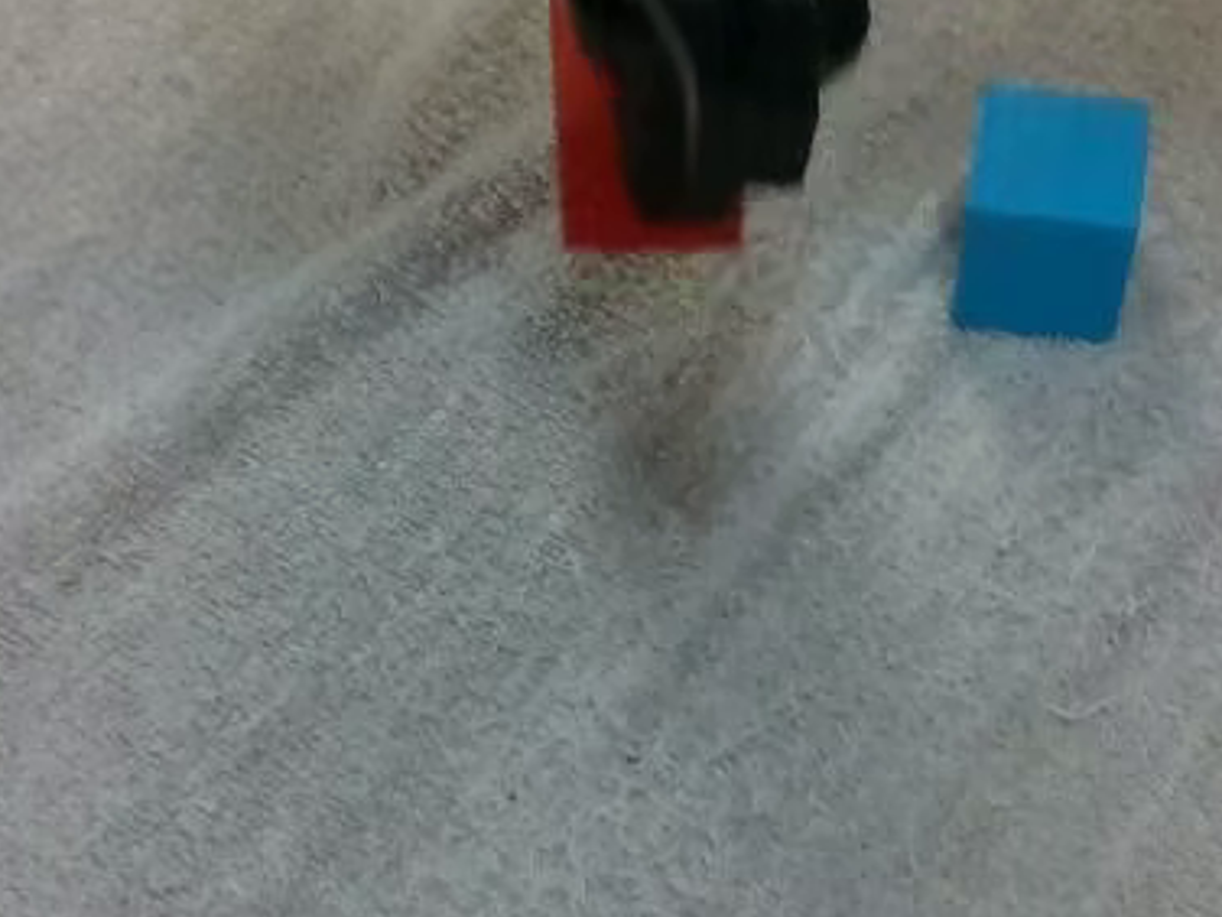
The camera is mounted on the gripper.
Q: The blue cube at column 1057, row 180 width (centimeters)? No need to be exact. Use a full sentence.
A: For the blue cube at column 1057, row 180, the width is 4 centimeters.
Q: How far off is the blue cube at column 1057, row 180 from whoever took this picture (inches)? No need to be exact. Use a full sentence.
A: The z-distance from the camera to the blue cube at column 1057, row 180 is 17 inches.
